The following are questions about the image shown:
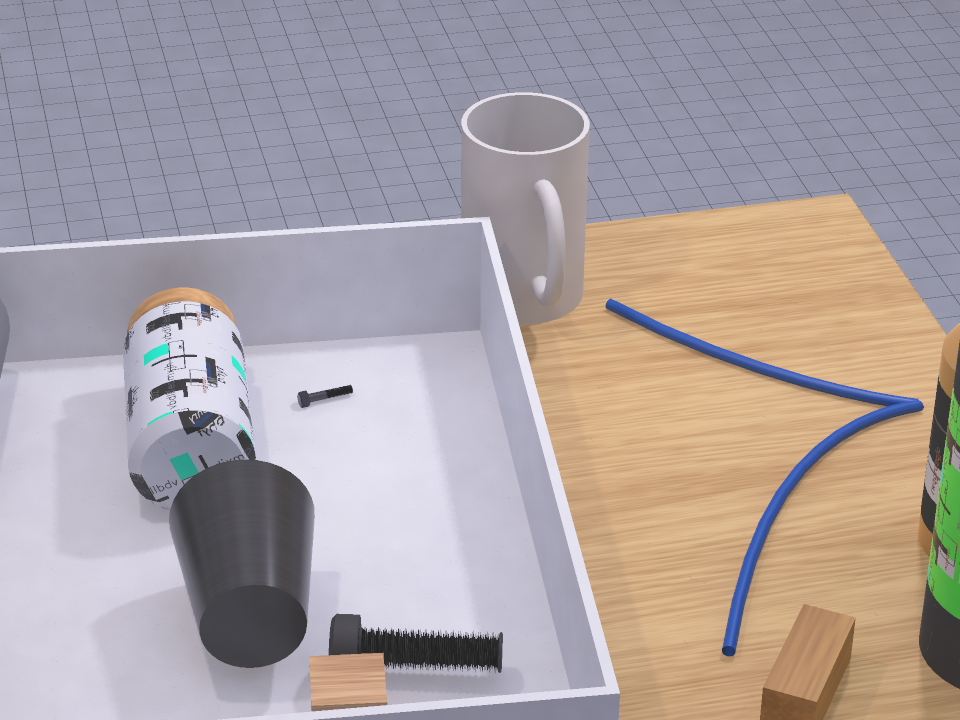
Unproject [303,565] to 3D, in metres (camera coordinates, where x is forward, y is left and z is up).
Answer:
(1.224, 0.083, -0.097)

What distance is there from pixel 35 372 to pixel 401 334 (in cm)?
20.6

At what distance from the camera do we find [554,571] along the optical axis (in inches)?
49.21

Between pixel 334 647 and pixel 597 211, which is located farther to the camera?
pixel 597 211

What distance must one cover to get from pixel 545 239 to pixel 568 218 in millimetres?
18

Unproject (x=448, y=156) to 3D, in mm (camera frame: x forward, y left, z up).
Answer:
(2927, 36, 230)

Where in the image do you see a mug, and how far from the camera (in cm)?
(530, 195), 144.1 cm

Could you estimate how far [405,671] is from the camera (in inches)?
48.60

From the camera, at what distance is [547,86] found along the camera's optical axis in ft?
10.06

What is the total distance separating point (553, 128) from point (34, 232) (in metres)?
1.39

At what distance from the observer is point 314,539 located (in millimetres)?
1318

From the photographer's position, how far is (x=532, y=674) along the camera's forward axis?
48.56 inches

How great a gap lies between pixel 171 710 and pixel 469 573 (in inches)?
6.81

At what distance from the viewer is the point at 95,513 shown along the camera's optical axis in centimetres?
133.4

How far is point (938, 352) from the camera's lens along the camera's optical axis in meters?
1.47

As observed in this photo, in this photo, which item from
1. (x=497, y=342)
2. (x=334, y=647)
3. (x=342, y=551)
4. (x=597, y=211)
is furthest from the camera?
(x=597, y=211)

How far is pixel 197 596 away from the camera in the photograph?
1.21 metres
